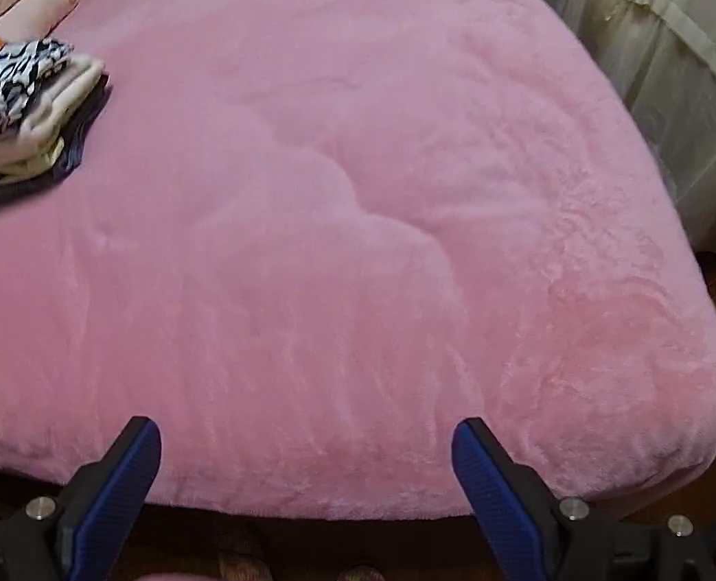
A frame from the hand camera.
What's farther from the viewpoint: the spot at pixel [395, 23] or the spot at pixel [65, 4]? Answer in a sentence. Given the spot at pixel [395, 23] and the spot at pixel [65, 4], the farther one from the lens is the spot at pixel [65, 4].
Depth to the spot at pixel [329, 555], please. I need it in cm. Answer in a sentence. The estimated depth of the spot at pixel [329, 555] from the camera is 78.7 cm.
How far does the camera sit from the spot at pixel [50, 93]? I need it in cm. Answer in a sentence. The spot at pixel [50, 93] lies at roughly 54.1 cm from the camera.
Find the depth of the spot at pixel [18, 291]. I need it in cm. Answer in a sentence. The depth of the spot at pixel [18, 291] is 48.8 cm.
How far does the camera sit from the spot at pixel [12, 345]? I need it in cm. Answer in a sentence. The estimated depth of the spot at pixel [12, 345] from the camera is 44.7 cm.
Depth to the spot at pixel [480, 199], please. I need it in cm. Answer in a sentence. In this image, the depth of the spot at pixel [480, 199] is roughly 50.2 cm.
